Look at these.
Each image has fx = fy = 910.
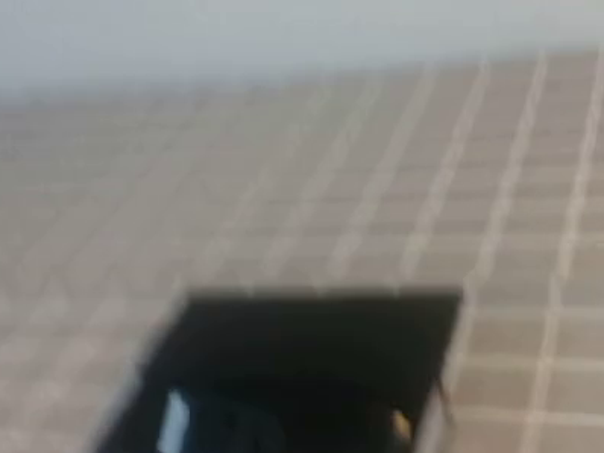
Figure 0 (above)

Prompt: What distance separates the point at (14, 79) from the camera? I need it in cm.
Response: 90.7

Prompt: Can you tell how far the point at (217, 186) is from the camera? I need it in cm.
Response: 67.9

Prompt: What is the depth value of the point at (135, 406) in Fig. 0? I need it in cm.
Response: 44.3

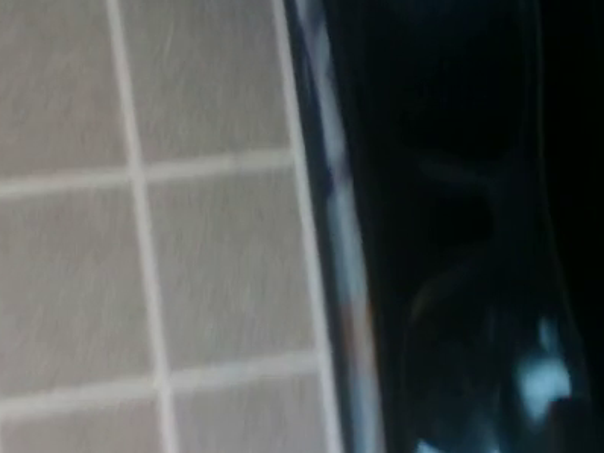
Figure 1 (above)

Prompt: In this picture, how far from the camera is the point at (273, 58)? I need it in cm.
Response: 22.6

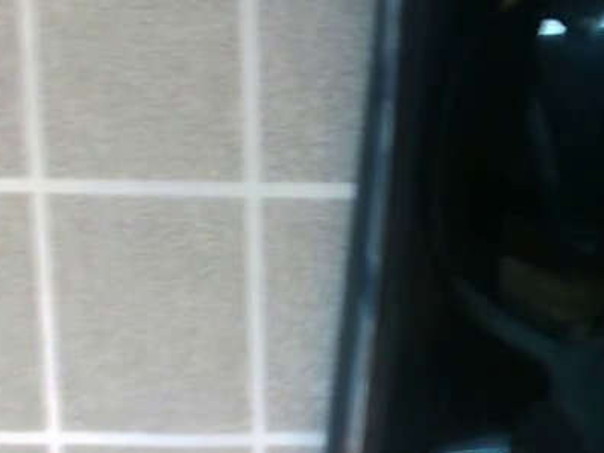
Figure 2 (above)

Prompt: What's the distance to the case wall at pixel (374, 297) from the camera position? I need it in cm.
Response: 16.3

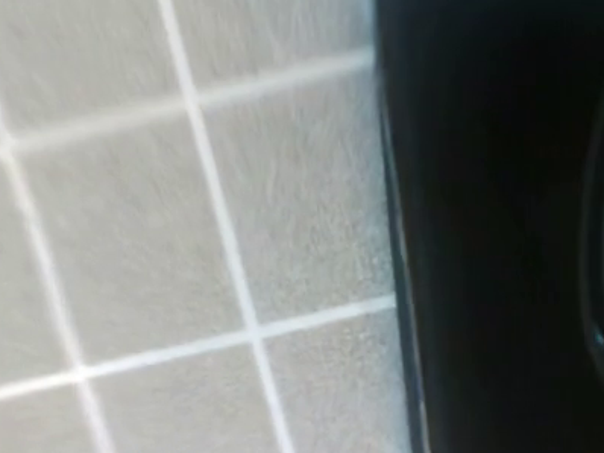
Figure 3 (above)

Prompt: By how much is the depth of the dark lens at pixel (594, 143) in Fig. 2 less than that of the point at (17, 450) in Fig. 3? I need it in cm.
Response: 6.4

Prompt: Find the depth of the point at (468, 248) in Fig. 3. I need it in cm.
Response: 17.8

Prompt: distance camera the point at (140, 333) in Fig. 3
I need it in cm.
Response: 20.6

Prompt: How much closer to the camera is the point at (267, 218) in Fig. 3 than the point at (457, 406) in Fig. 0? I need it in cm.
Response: 24.6

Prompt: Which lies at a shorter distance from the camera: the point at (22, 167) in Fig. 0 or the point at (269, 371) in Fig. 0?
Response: point at (269, 371) in Fig. 0

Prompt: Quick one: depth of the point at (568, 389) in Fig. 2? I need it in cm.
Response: 15.4

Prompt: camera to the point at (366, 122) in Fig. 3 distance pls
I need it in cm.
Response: 19.7

